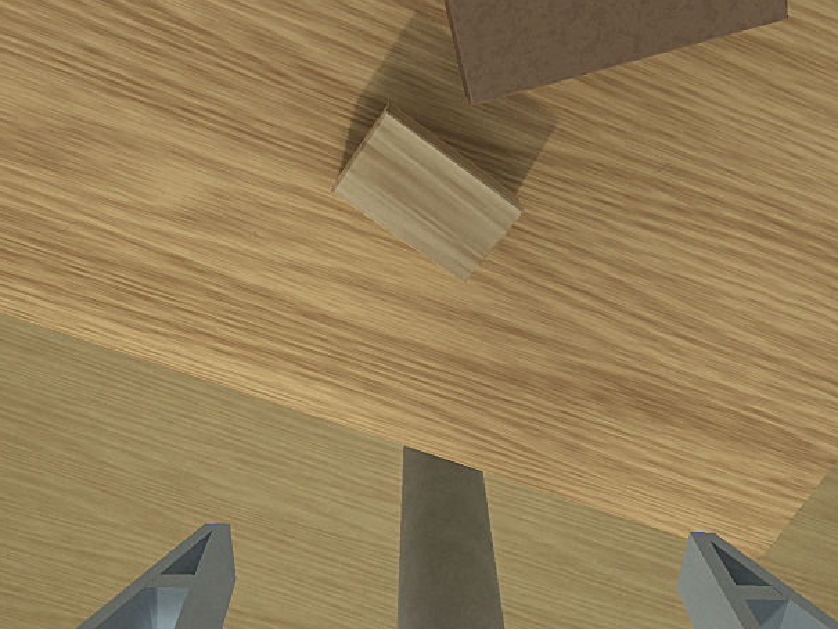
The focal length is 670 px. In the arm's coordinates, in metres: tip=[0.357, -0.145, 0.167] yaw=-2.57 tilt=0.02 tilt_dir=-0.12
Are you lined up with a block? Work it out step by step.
Block: pixel (427, 194)
Going straight down, the gripper lands at: (433, 217)
Gap right in the picture ≈ -0.003 m
Gap up in the picture ≈ 0.010 m
Picture right, in the arm's axes = (cos(yaw), sin(yaw)) = (cos(-2.57), sin(-2.57)) = (-0.841, -0.541)
Picture up, in the arm's axes = (-sin(yaw), cos(yaw)) = (0.541, -0.841)
Move = gap right × picture right + gap up × picture up = -0.003 × (-0.841, -0.541) + 0.010 × (0.541, -0.841) = (0.008, -0.007) m
Target = tip + move = (0.357, -0.145) + (0.008, -0.007) = (0.365, -0.152) m
Distance to move = √(0.008² + (-0.007)²) = 0.011 m
Lined up (within 0.02 m)? 0.011 < 0.02, so yes
